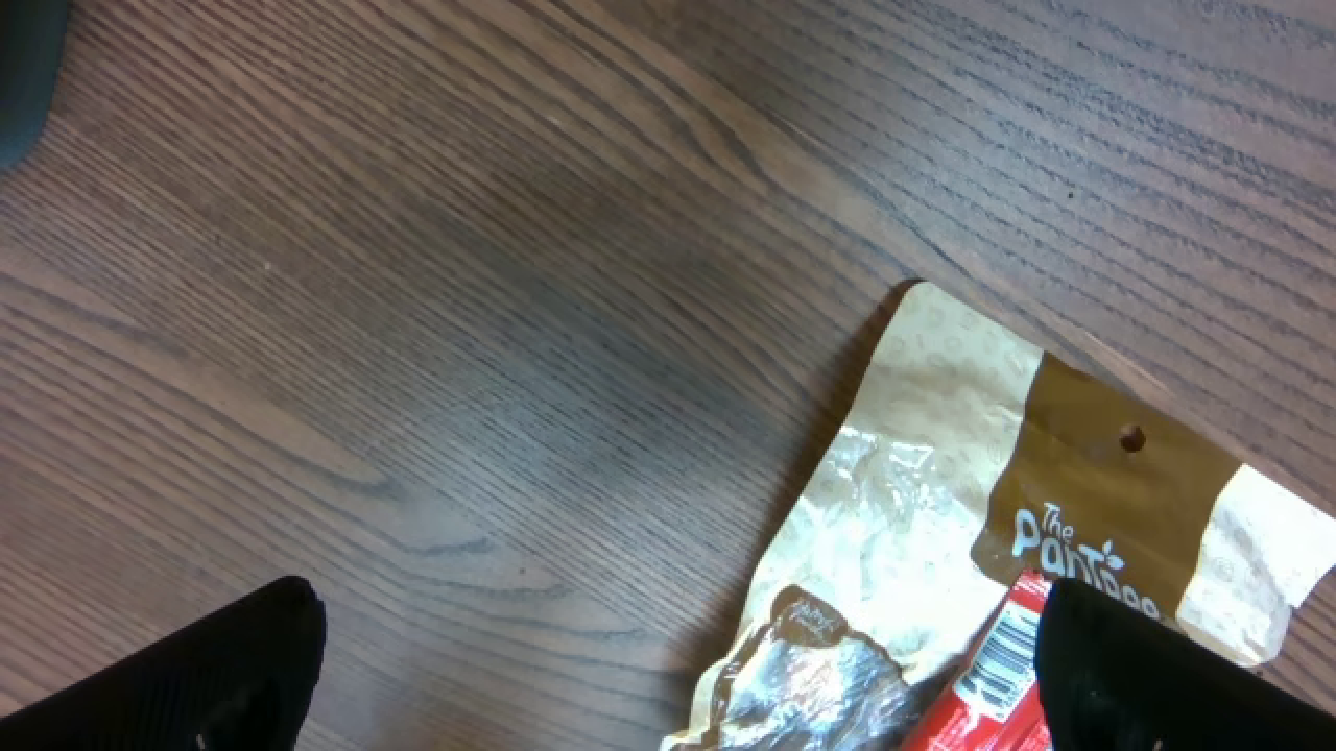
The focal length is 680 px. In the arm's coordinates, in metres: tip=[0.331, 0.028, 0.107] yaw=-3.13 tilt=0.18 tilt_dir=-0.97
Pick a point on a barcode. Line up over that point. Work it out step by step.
Barcode: pixel (994, 685)
Where the gripper would land: (708, 374)
Gap right in the picture ≈ 0.083 m
Gap up in the picture ≈ -0.075 m
Picture right, in the arm's axes = (cos(yaw), sin(yaw)) = (cos(-3.13), sin(-3.13)) = (-1.000, -0.012)
Picture up, in the arm's axes = (-sin(yaw), cos(yaw)) = (0.012, -1.000)
Move = gap right × picture right + gap up × picture up = 0.083 × (-1.000, -0.012) + (-0.075) × (0.012, -1.000) = (-0.084, 0.074) m
New position = tip + move = (0.331, 0.028) + (-0.084, 0.074) = (0.247, 0.102) m
Distance to move = √((-0.084)² + 0.074²) = 0.112 m
Already lined up (within 0.02 m)? 0.112 ≥ 0.02, so no
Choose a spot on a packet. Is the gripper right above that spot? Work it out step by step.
Packet: pixel (1005, 470)
Where the gripper would land: (708, 374)
Gap right in the picture ≈ 0.086 m
Gap up in the picture ≈ -0.021 m
Picture right, in the arm's axes = (cos(yaw), sin(yaw)) = (cos(-3.13), sin(-3.13)) = (-1.000, -0.012)
Picture up, in the arm's axes = (-sin(yaw), cos(yaw)) = (0.012, -1.000)
Move = gap right × picture right + gap up × picture up = 0.086 × (-1.000, -0.012) + (-0.021) × (0.012, -1.000) = (-0.086, 0.020) m
New position = tip + move = (0.331, 0.028) + (-0.086, 0.020) = (0.245, 0.048) m
Distance to move = √((-0.086)² + 0.020²) = 0.088 m
Lined up (within 0.02 m)? 0.088 ≥ 0.02, so no
